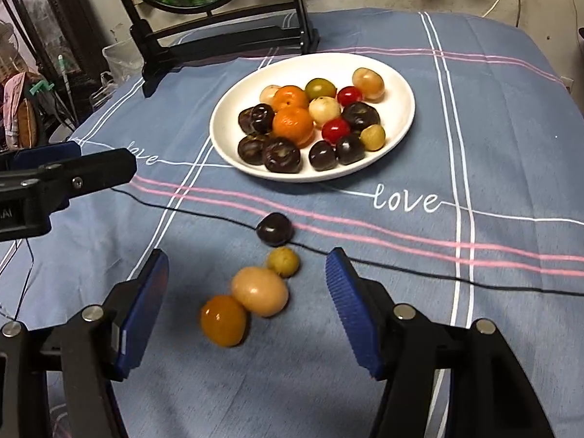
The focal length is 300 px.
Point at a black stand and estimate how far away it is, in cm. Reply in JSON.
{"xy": [160, 58], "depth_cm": 60.9}
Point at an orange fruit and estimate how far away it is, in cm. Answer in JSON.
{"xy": [292, 122], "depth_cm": 32.0}
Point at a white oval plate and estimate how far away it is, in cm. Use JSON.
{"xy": [335, 67], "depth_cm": 40.9}
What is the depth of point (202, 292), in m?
0.262
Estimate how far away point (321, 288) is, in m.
0.230
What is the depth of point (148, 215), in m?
0.350
